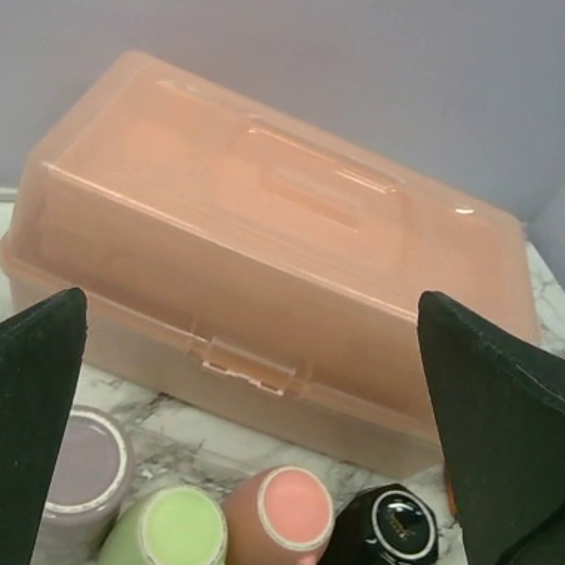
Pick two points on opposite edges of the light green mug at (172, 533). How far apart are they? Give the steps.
Real size ≈ 7.4 cm
Endpoints: (111, 533), (226, 533)
Apparent size = 226 - 111 = 115 px
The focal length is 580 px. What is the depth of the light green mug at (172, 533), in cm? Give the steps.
Distance from the camera = focal length * real size / apparent size = 580 * 7.4 / 115 = 37.3 cm
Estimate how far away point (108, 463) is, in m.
0.391
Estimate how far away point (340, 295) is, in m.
0.410
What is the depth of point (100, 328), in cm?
46.8
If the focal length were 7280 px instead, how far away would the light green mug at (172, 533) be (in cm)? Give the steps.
Distance from the camera = focal length * real size / apparent size = 7280 * 7.4 / 115 = 468.5 cm
